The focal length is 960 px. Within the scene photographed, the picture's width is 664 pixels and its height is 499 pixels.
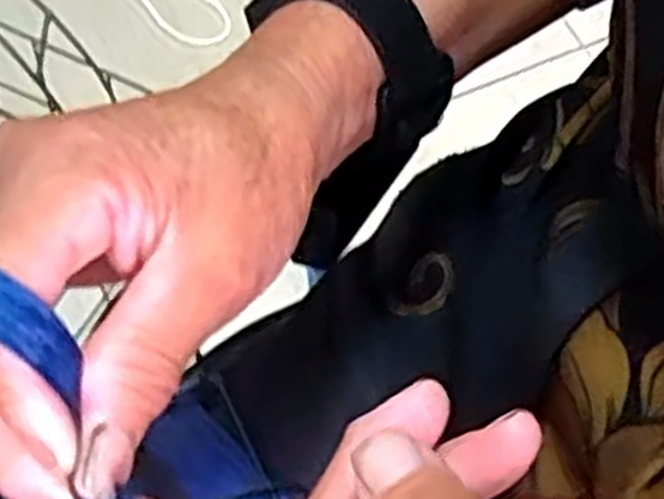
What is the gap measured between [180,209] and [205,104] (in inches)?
1.22

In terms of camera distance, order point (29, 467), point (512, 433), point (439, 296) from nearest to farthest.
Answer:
point (29, 467) < point (512, 433) < point (439, 296)

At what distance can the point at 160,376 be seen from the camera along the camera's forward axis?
229 mm

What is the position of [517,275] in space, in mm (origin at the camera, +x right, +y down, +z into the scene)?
(67, 9, 348)

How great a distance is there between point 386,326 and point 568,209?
106 mm

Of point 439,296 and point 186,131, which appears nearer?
point 186,131

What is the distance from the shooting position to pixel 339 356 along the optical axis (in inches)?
15.39

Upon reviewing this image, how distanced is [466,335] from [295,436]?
7.7cm

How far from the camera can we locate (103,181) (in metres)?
0.216

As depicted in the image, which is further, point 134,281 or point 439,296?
point 439,296

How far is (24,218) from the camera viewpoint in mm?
204

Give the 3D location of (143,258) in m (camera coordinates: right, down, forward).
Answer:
(-0.045, 0.002, 0.233)

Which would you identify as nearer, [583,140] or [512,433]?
[512,433]

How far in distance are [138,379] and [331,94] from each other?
99 millimetres

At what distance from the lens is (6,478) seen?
0.221 meters

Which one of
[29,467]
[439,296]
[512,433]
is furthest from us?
[439,296]

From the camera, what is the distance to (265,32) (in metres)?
0.283

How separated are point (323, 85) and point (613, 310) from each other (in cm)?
10.6

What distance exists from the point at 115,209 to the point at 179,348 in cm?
3.6

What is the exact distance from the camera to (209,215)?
9.12 inches

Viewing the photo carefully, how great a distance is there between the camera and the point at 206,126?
23.7cm

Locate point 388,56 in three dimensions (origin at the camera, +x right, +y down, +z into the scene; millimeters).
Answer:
(18, -60, 295)

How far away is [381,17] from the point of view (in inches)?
11.48
